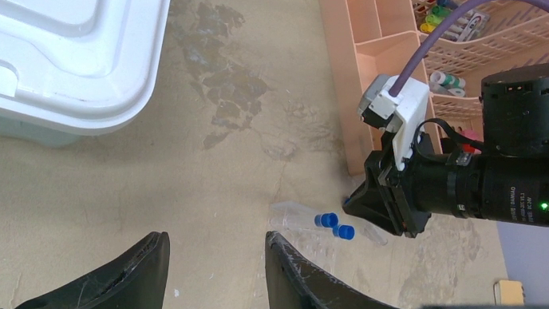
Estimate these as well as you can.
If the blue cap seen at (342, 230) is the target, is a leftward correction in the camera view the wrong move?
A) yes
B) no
A

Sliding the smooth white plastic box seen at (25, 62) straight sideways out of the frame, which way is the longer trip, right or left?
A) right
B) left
A

